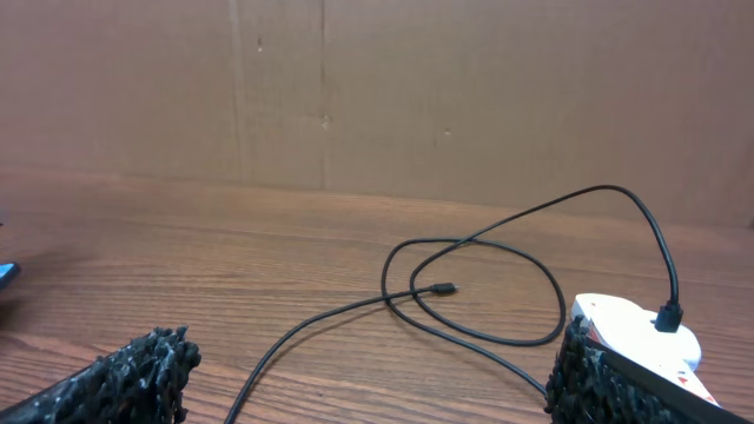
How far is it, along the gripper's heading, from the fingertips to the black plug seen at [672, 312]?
14.8 cm

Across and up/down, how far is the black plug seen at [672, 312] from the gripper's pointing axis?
Right 21.5 cm, down 11.0 cm

